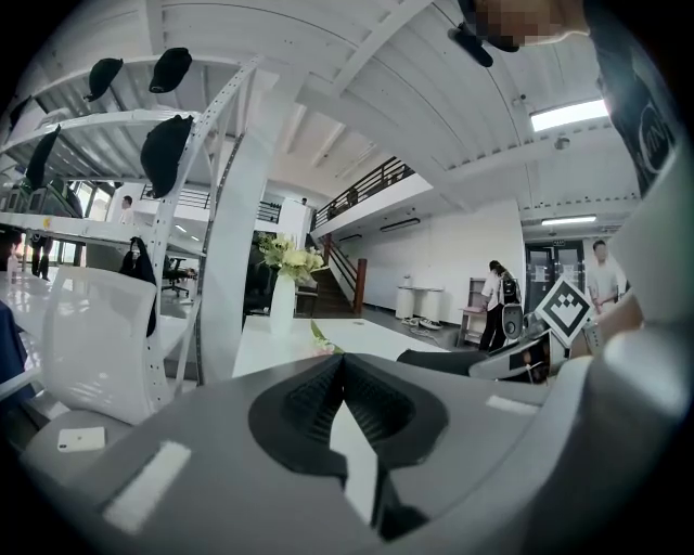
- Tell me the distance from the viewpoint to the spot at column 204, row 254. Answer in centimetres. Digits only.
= 69.6
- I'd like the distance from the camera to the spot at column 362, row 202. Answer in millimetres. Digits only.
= 4023
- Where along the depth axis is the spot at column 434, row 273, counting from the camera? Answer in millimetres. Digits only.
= 3451
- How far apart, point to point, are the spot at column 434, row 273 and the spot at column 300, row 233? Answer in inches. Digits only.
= 118.3
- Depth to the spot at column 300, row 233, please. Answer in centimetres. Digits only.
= 303.0
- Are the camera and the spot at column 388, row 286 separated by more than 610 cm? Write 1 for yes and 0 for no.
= 0
